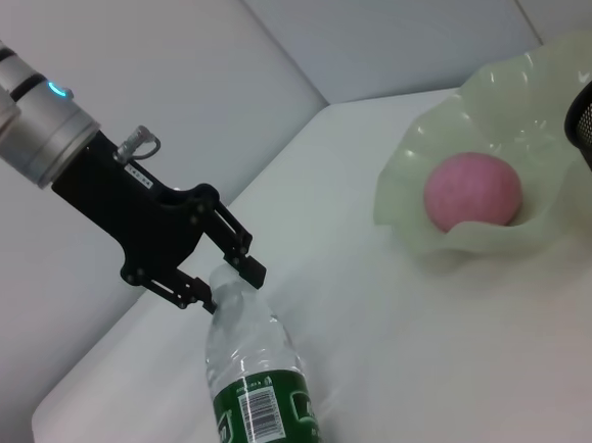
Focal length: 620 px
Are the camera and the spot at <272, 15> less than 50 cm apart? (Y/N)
N
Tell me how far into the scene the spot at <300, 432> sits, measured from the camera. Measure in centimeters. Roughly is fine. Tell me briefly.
Close to 36 cm.
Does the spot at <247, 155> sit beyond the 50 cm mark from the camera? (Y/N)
Y
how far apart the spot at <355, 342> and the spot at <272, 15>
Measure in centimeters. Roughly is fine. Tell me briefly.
About 53 cm, straight-line.
